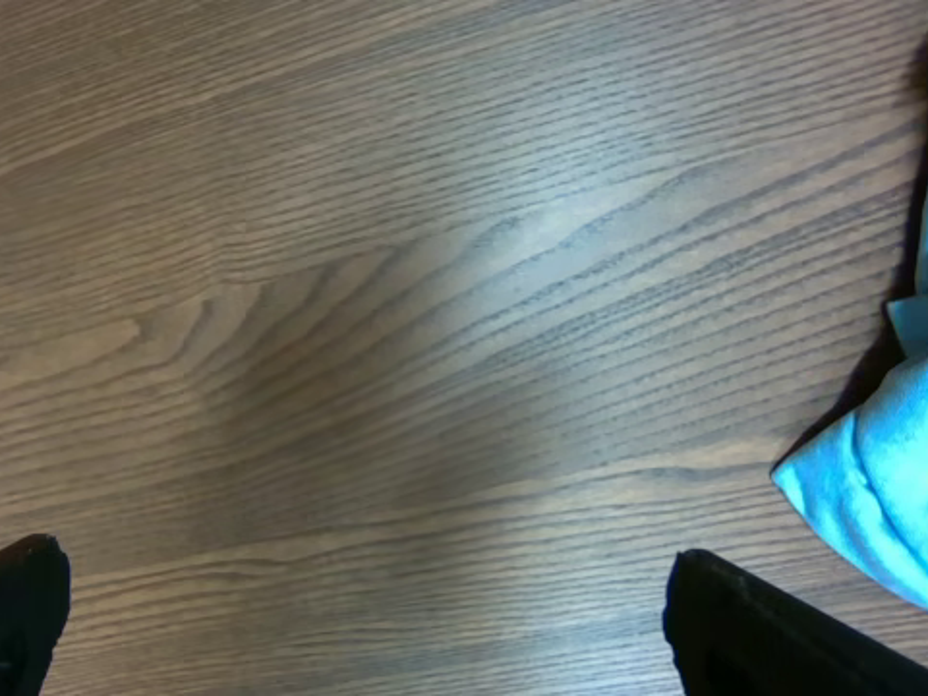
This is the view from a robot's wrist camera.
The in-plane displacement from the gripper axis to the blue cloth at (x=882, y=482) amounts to 8.3 inches to the right and 3.5 inches down.
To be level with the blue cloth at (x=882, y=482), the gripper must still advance 5.3 inches.
